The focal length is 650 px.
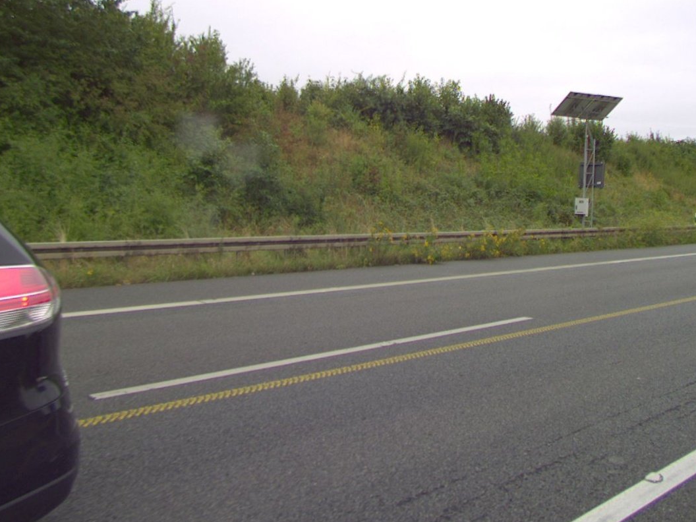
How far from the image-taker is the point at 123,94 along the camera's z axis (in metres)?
18.7

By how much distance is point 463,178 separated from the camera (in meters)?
28.0

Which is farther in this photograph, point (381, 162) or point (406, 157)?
point (406, 157)

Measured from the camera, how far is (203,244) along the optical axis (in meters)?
13.9

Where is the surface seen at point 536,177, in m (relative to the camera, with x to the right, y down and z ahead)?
(8.61, -3.68, 29.85)

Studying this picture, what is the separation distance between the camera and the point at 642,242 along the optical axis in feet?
85.6

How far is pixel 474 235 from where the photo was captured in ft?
62.2

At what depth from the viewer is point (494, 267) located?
16103mm

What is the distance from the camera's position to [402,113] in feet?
98.9

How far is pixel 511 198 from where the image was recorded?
28.9 meters

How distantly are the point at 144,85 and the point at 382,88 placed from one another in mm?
13493

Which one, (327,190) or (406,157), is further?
(406,157)

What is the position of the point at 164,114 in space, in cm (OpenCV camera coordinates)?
(-589, -451, 2055)

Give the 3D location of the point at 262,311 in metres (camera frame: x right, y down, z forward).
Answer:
(-1.19, 0.67, 9.13)

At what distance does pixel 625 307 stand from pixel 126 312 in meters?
7.09

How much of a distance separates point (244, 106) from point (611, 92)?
15.5m

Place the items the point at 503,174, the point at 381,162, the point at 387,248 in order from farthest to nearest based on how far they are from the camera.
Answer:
1. the point at 503,174
2. the point at 381,162
3. the point at 387,248

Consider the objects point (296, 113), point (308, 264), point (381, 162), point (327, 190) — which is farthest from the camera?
point (296, 113)

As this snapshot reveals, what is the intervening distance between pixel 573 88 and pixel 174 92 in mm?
16039

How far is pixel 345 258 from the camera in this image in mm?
16179

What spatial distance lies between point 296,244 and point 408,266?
9.05 ft

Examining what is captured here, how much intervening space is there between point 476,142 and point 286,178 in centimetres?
1512
